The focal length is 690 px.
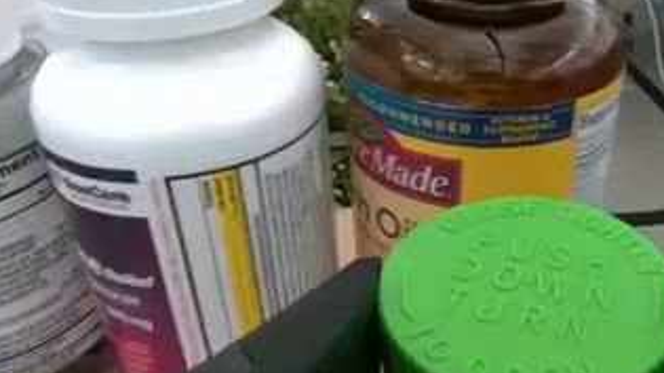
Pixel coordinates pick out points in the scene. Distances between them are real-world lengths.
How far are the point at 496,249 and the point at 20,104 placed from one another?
4.70 inches

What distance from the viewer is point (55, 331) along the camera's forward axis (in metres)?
0.194

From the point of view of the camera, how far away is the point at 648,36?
115.06 inches

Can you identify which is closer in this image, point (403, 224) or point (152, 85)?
point (152, 85)

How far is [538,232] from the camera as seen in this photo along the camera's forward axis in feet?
0.333

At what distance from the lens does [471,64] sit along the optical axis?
14.3cm

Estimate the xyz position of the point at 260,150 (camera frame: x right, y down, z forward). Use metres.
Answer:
(-0.015, -0.008, 0.153)

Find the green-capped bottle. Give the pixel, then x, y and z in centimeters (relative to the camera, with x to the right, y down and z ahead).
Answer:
(530, 352), at (2.5, 2.1, 8.4)

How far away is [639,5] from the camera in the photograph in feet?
10.258

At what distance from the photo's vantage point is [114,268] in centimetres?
16.4

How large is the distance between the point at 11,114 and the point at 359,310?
0.113 meters

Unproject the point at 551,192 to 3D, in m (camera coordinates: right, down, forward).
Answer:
(0.051, 0.002, 0.153)

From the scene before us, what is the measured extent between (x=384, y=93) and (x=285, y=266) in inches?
1.97

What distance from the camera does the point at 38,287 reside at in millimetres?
186

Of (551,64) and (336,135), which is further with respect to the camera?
(336,135)

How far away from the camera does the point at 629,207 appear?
1918mm

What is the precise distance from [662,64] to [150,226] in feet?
9.699

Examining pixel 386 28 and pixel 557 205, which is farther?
pixel 386 28
